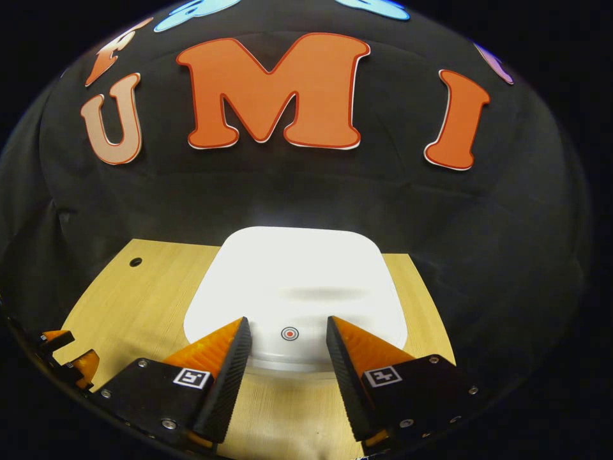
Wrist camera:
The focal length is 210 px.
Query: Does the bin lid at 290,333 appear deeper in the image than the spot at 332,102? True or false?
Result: False.
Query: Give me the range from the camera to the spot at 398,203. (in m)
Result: ~0.459 meters.
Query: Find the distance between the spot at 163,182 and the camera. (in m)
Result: ~0.412 meters.
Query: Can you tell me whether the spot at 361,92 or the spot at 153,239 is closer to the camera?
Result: The spot at 361,92.
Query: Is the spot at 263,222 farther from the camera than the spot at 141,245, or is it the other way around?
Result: The spot at 141,245.
